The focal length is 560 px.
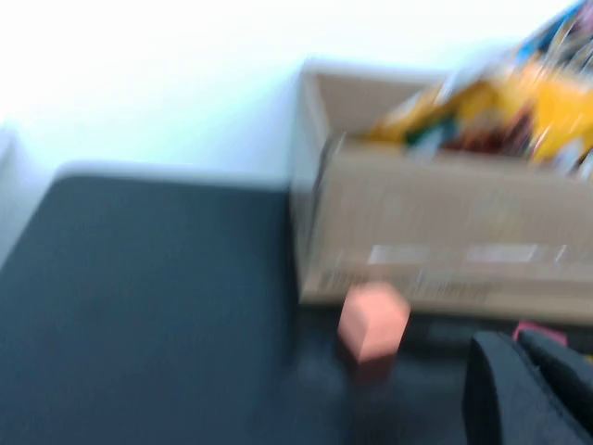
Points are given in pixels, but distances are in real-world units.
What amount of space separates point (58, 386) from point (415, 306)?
0.287 m

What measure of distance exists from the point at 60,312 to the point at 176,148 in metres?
0.255

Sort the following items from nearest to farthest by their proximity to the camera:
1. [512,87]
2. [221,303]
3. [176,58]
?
[512,87] < [221,303] < [176,58]

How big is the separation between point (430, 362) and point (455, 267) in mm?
80

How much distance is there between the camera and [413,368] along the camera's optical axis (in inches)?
17.05

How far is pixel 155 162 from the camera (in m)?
0.638

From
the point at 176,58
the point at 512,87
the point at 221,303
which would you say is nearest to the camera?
the point at 512,87

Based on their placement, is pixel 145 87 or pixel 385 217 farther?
pixel 145 87

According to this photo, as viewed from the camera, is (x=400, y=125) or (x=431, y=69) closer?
(x=400, y=125)

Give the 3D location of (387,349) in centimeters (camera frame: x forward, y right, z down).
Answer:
(44.4, 7.5, 9.5)

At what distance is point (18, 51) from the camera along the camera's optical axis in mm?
560

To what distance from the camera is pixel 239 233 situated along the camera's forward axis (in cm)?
56.7

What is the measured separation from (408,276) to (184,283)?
0.624 feet

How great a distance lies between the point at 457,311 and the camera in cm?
49.3

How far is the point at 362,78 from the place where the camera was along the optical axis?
23.00 inches

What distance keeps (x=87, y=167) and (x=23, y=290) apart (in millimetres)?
221

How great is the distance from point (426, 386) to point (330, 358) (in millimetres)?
74

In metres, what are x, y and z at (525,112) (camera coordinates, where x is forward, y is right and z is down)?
(0.372, 0.154, -0.078)

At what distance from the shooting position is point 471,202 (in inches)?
16.48

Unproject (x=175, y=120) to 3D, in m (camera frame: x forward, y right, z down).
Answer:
(0.612, -0.128, -0.119)

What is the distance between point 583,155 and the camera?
1.367 feet

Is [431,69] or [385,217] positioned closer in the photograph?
[385,217]

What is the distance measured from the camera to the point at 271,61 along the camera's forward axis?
0.584 m
